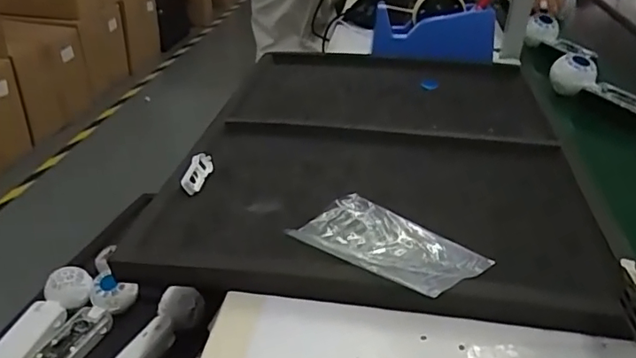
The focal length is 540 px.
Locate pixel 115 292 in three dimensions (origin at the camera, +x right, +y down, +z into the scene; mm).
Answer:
(-278, 156, 730)

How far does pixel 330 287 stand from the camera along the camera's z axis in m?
0.416

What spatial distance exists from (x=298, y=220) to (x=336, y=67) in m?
0.447

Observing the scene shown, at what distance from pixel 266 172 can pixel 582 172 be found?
1.603 feet

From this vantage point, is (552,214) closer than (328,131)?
Yes

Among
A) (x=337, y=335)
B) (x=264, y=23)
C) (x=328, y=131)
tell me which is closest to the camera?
(x=337, y=335)

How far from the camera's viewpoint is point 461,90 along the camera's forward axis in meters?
0.813

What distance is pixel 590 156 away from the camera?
2.554ft

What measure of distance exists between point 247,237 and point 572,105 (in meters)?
0.589

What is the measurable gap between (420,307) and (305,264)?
0.313 ft

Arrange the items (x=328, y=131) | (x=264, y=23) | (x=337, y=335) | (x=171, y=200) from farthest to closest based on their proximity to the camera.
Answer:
(x=264, y=23)
(x=328, y=131)
(x=171, y=200)
(x=337, y=335)

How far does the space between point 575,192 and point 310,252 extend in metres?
0.270

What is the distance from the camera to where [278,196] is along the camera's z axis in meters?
0.539

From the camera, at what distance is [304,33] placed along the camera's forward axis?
58.35 inches

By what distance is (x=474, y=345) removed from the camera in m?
0.387

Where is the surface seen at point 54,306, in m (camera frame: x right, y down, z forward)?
(-0.362, 0.174, 0.729)

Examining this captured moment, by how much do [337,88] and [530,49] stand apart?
470mm

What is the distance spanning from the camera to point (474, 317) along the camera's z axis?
407mm

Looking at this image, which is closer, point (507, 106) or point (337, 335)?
point (337, 335)

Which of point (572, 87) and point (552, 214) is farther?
point (572, 87)

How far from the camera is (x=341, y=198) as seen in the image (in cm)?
52.4

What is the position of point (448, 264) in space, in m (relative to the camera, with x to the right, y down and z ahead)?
(0.109, 0.071, 0.447)

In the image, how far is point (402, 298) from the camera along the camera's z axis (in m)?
0.410
